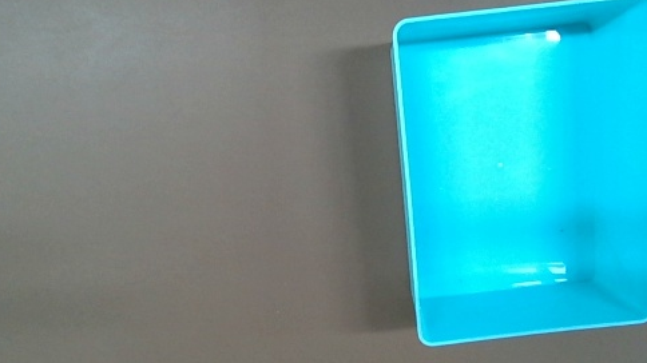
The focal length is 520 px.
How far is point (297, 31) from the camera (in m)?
0.570
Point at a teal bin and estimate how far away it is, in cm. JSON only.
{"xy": [528, 168], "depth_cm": 59.8}
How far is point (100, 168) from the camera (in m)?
0.596
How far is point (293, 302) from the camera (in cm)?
62.7
